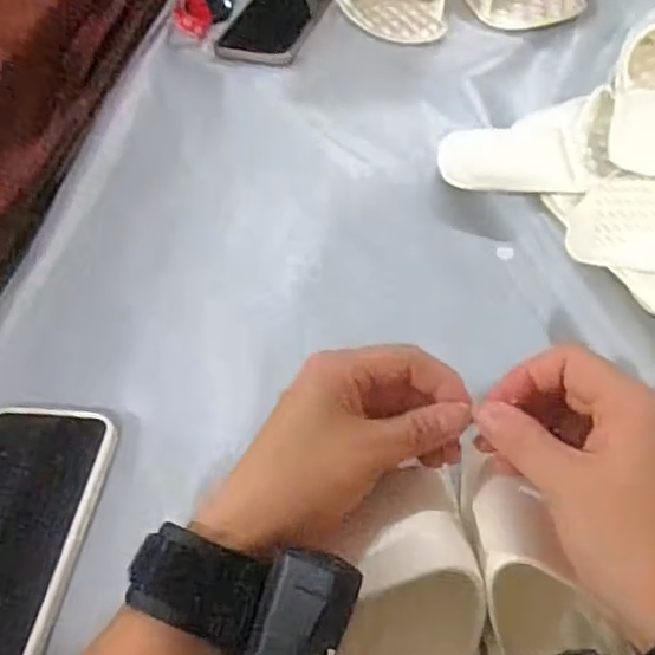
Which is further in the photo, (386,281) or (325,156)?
(325,156)

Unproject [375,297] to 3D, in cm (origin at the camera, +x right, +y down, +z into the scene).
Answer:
(3.3, -2.1, 50.6)

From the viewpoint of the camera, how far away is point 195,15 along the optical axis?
2.425 ft

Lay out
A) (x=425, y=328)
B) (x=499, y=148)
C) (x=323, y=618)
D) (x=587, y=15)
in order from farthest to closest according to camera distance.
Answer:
1. (x=587, y=15)
2. (x=499, y=148)
3. (x=425, y=328)
4. (x=323, y=618)

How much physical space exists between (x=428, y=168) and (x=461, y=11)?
0.813ft

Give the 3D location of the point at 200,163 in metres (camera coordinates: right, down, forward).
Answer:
(-0.100, -0.128, 0.581)

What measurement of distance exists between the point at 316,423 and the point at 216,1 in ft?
1.904

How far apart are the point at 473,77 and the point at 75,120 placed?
1.139 feet

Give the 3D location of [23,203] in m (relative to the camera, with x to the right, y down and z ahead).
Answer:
(-0.219, -0.089, 0.538)

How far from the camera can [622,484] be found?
0.966 ft

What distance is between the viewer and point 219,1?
75.7 centimetres

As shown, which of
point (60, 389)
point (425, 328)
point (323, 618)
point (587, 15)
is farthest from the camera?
point (587, 15)

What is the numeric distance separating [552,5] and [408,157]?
26.4 centimetres

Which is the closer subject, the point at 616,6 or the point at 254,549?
the point at 254,549

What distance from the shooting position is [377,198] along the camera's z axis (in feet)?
1.823

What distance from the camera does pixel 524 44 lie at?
0.691 metres

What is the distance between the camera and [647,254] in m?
0.435

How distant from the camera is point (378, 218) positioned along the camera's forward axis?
21.43 inches

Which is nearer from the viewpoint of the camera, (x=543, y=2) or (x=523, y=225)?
(x=523, y=225)

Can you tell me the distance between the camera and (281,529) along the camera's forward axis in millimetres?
314

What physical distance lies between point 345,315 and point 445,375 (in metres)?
0.155

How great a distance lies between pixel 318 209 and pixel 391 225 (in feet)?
0.184

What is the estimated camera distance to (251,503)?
312mm
